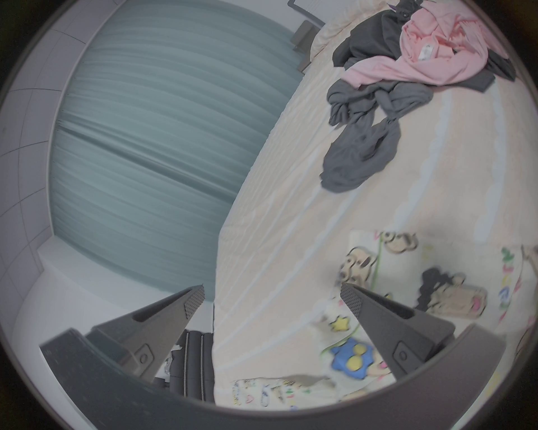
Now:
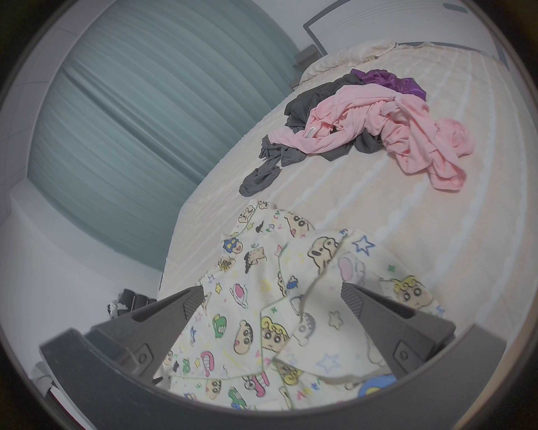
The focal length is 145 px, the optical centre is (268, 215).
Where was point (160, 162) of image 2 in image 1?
[185, 189]
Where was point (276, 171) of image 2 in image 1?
[396, 127]
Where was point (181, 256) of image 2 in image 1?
[235, 307]
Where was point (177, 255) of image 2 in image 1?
[229, 302]
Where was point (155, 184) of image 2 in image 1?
[186, 214]
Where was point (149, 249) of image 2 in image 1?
[195, 281]
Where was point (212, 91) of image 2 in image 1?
[219, 98]
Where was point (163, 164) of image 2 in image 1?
[189, 191]
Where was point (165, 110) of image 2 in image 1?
[175, 133]
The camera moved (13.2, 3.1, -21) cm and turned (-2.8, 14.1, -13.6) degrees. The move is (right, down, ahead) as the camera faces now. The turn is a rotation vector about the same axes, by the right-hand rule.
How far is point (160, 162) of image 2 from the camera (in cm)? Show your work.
Match in image 1: (185, 189)
Lens distortion: too large to triangulate
Depth ≈ 118.5 cm
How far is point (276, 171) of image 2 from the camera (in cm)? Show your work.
Match in image 1: (396, 127)
Lens distortion: too large to triangulate
Depth ≈ 37.3 cm
